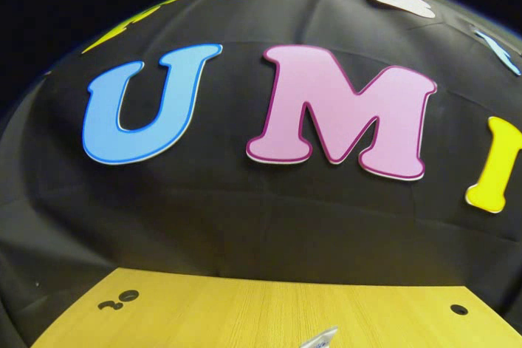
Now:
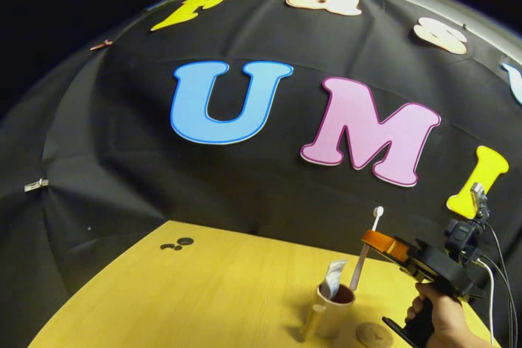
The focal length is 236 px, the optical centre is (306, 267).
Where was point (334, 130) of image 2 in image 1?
[291, 111]
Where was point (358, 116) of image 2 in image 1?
[322, 88]
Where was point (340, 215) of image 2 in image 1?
[325, 234]
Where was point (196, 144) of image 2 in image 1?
[113, 166]
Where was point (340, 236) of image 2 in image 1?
[330, 264]
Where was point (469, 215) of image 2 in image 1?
[496, 208]
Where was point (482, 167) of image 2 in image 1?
[499, 143]
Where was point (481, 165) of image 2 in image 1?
[498, 141]
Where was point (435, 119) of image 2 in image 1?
[430, 85]
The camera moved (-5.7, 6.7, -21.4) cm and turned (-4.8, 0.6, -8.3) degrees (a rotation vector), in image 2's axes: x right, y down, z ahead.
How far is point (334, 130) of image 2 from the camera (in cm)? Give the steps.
Match in image 1: (291, 111)
Lens distortion: too large to triangulate
Estimated depth ≈ 52.9 cm
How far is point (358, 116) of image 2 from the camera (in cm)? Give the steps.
Match in image 1: (322, 88)
Lens distortion: too large to triangulate
Estimated depth ≈ 49.8 cm
